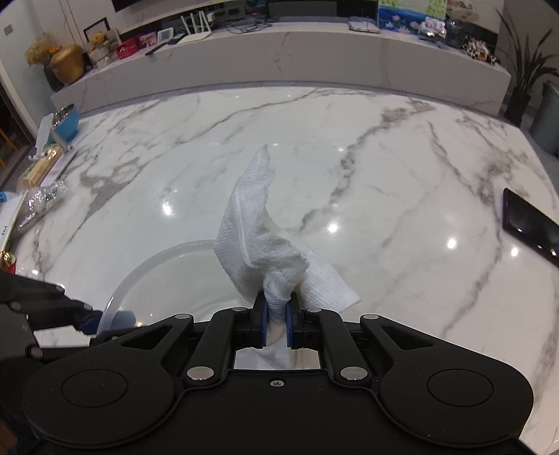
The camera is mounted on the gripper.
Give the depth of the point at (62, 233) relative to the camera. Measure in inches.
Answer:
Approximately 12.1 in.
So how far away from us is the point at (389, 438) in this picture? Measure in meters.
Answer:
Approximately 0.035 m.
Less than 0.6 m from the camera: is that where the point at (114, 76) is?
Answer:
No.
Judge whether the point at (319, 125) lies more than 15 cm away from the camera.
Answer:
Yes.
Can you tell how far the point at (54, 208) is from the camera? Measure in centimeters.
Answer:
Approximately 34.4 cm.
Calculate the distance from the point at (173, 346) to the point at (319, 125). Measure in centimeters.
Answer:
Approximately 36.3 cm.
